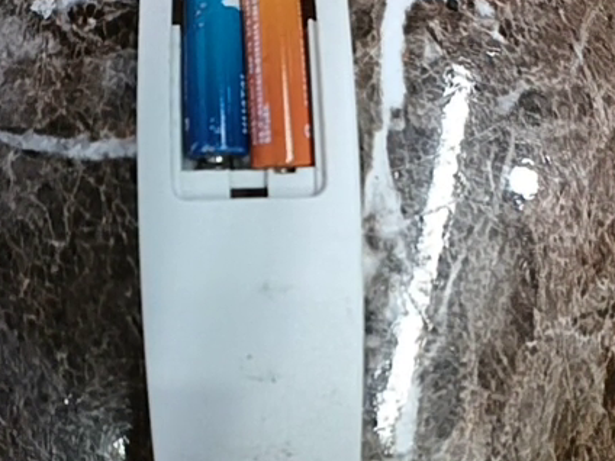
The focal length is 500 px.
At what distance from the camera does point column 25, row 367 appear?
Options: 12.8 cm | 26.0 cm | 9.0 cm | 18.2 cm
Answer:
9.0 cm
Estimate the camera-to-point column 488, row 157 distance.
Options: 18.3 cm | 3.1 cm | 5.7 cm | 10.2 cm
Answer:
10.2 cm
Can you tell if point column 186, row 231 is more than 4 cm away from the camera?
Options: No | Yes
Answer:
Yes
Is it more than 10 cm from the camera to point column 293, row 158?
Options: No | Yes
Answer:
No
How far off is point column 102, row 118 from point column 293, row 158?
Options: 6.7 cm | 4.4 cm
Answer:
4.4 cm
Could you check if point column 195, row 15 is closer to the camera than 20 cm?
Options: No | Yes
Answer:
Yes
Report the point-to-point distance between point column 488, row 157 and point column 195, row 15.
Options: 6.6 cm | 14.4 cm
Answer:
6.6 cm
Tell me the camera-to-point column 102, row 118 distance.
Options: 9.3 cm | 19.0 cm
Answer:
9.3 cm
